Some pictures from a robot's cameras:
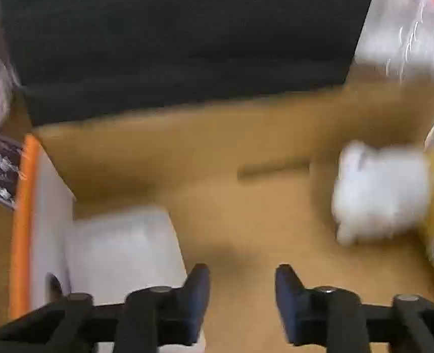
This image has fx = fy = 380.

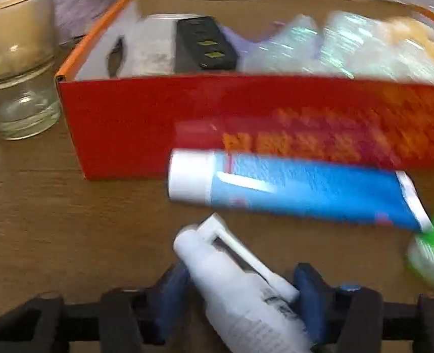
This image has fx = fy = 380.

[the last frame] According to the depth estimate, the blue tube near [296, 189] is 20.0 centimetres from the camera.
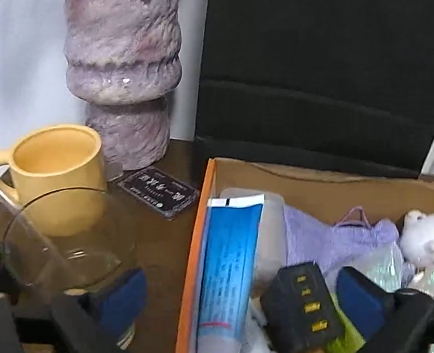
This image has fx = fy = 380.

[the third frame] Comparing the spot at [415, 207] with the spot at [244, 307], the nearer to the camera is the spot at [244, 307].
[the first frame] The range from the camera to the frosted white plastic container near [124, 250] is 20.4 centimetres.
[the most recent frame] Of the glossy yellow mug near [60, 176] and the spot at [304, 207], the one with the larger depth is the spot at [304, 207].
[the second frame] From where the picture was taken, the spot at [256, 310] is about 12.3 centimetres away.
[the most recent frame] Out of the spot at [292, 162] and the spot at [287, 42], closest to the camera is the spot at [287, 42].
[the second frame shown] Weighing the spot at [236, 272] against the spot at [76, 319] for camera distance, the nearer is the spot at [76, 319].
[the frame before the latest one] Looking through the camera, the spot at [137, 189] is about 22.6 centimetres away.
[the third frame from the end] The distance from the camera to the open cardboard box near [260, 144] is 26.1 centimetres.
